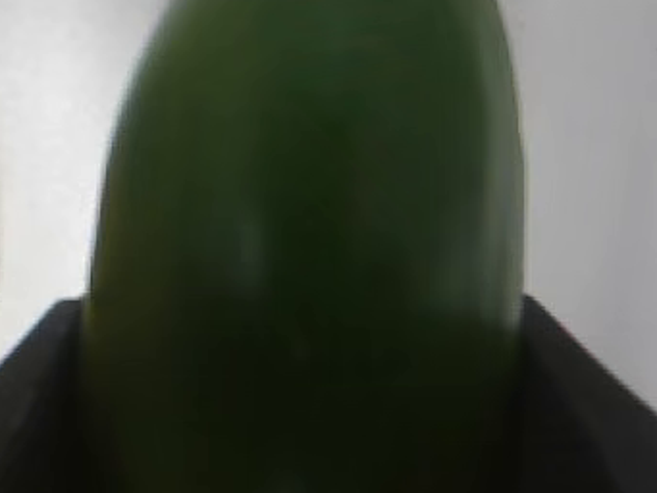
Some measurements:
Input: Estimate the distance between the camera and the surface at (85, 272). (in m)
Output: around 0.175 m
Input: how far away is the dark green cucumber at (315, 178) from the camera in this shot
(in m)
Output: around 0.086 m
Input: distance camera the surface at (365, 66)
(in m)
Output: around 0.088 m
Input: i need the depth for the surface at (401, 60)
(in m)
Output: around 0.090 m
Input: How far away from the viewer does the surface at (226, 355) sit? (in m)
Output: around 0.088 m
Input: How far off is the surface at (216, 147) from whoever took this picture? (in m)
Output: around 0.087 m
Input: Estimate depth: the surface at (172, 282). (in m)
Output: around 0.089 m
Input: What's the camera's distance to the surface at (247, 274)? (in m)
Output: around 0.087 m
